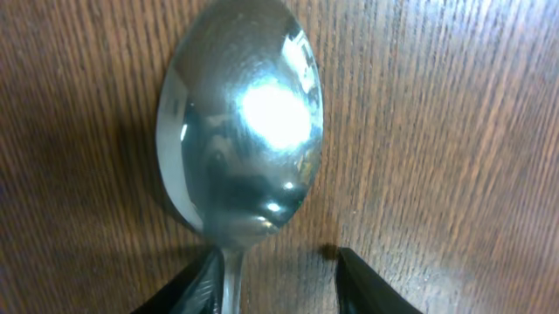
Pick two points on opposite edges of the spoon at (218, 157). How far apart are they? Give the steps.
Real span ≈ 4.7 cm
Edge pixels: (158, 157), (320, 157)
Span in the image = 320 - 158 = 162 px
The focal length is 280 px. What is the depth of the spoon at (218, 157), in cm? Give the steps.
Depth = focal length * real span / span in the image = 280 * 4.7 / 162 = 8.1 cm
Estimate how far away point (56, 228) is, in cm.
9.0
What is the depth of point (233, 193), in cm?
8.2
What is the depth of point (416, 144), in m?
0.09
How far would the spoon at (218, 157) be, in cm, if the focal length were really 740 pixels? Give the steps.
Depth = focal length * real span / span in the image = 740 * 4.7 / 162 = 21.5 cm
